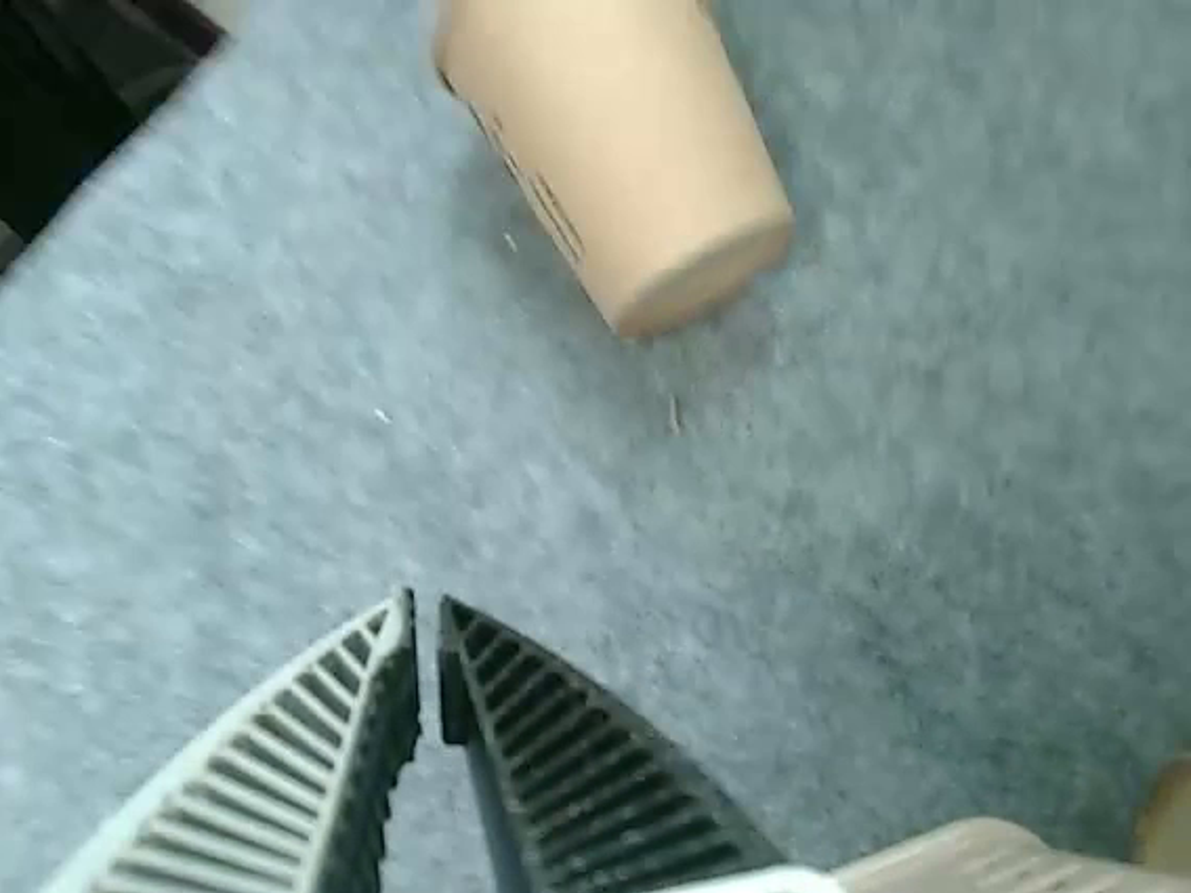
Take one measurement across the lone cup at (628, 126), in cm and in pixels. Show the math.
True span ≈ 5.7 cm
Opposite edges: (516, 183), (734, 74)
Span in the image = √((734 - 516)² + (183 - 74)²) = 244 px
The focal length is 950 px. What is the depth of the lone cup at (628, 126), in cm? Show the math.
Distance from the camera = focal length × true span / span in the image = 950 × 5.7 / 244 = 22.2 cm
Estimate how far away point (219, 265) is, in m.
0.292
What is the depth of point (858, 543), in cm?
25.1
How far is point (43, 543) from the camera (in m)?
0.275
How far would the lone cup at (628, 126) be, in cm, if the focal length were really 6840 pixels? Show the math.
Distance from the camera = focal length × true span / span in the image = 6840 × 5.7 / 244 = 159.8 cm
